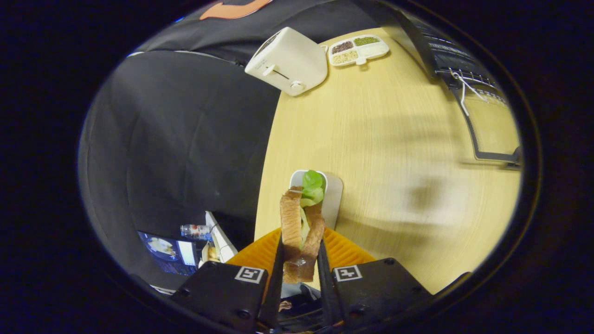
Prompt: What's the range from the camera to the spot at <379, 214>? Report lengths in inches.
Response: Looks like 7.0 inches.

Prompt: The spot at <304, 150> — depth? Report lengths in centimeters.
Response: 30.8 centimeters, roughly.

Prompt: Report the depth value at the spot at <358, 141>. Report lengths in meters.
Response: It's 0.229 meters away.

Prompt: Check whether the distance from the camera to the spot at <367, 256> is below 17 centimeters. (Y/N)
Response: Y

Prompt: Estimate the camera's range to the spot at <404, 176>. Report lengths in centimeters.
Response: The camera is 16.6 centimeters from the spot at <404, 176>.

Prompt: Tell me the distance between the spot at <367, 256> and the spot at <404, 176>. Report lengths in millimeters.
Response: My estimate is 140 millimeters.

